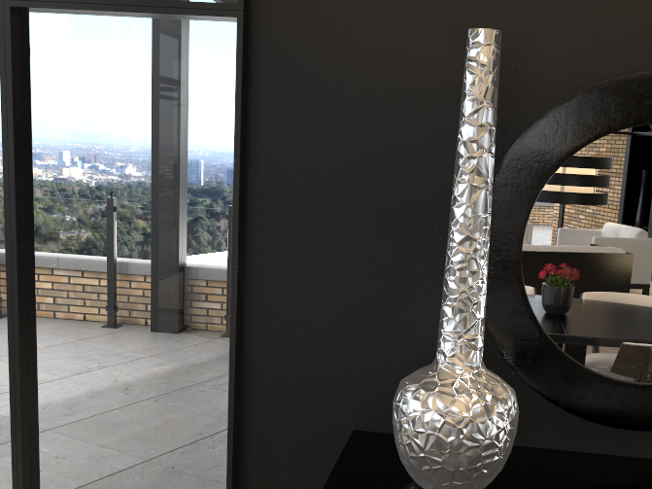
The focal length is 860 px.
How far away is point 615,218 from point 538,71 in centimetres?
49

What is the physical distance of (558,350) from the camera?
256 centimetres

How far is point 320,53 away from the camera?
263cm

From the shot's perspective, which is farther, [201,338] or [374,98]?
[201,338]

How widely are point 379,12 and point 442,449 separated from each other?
4.23ft

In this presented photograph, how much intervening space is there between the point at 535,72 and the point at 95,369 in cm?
169

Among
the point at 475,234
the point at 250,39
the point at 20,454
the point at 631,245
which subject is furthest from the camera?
the point at 20,454

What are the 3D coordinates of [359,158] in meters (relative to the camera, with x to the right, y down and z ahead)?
(0.10, -0.26, 2.65)

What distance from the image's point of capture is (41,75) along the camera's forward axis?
9.20 ft

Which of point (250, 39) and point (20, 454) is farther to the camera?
point (20, 454)

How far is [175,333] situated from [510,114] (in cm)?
127

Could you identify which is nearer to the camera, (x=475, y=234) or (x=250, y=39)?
(x=475, y=234)

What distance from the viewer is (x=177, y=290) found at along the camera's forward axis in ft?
9.19

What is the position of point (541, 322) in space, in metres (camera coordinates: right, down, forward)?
(0.66, 0.24, 2.57)

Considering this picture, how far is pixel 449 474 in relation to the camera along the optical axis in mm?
2168

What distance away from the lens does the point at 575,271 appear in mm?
2535

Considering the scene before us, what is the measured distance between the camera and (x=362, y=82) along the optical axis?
8.59 feet

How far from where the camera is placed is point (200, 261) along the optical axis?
277 cm

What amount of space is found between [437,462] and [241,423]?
0.87 m

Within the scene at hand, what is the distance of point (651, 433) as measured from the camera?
2556mm

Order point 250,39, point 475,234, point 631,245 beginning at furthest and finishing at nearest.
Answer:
1. point 250,39
2. point 631,245
3. point 475,234

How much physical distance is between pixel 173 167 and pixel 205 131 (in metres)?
0.15

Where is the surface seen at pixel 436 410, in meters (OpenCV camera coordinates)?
(0.28, 0.42, 2.15)
